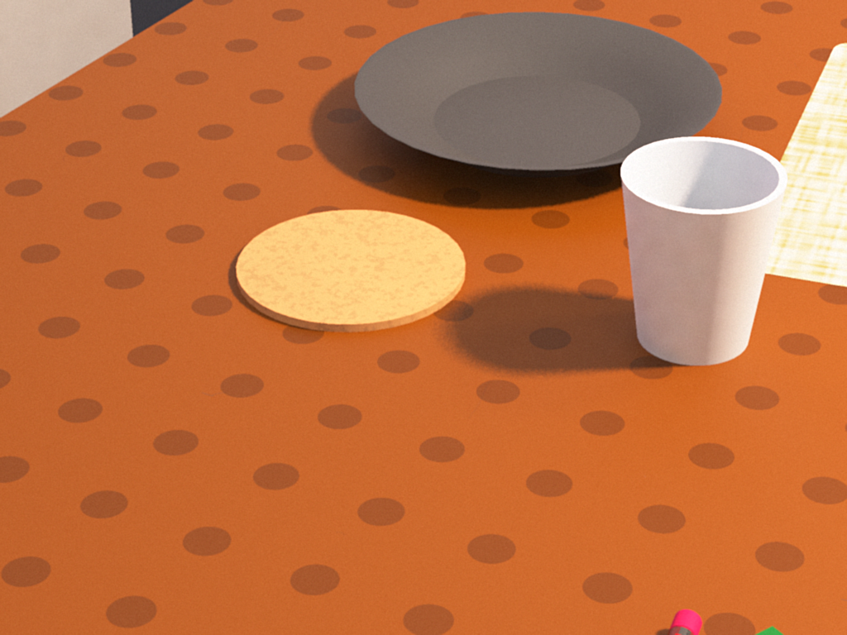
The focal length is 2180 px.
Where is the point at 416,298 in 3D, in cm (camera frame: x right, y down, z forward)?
(-0.3, -0.8, 95.5)

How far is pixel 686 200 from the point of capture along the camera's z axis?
93.1 cm

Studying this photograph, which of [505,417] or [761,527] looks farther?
[505,417]

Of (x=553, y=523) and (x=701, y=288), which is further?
(x=701, y=288)

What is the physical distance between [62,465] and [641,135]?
37.3 cm

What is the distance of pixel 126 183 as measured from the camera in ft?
3.471

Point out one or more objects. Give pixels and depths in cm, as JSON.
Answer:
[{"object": "cup", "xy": [699, 250], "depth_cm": 87.7}]

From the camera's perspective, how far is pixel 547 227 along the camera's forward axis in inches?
40.05

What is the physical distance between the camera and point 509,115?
3.642ft

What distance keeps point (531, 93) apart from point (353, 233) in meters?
0.173

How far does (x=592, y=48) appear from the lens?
3.793 ft

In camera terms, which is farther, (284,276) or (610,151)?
(610,151)

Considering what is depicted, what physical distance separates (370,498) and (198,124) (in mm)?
338

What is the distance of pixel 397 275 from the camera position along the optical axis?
0.972 m

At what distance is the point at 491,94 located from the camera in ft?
3.711

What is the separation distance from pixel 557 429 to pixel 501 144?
246 mm

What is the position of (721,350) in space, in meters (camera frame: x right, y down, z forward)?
(0.125, 0.014, 0.911)

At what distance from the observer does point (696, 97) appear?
3.590ft
